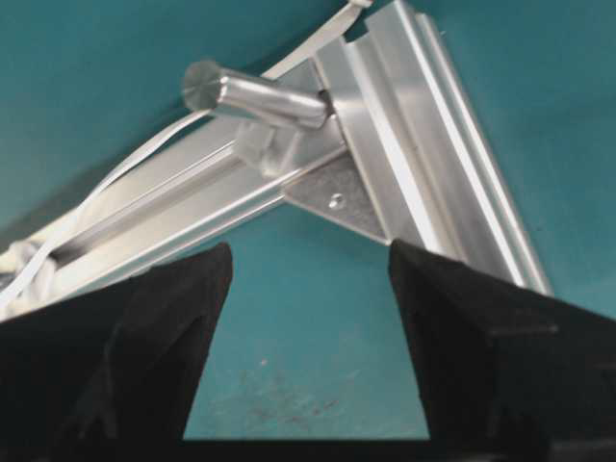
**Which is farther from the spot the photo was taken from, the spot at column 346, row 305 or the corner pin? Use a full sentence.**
Measured from the camera, the farther of the spot at column 346, row 305 and the corner pin is the spot at column 346, row 305.

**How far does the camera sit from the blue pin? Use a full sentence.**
I'd need a view that shows the blue pin, and this one doesn't.

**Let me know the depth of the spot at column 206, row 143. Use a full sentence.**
Measured from the camera, the spot at column 206, row 143 is 8.1 inches away.

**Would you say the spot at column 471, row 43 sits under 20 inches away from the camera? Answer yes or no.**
yes

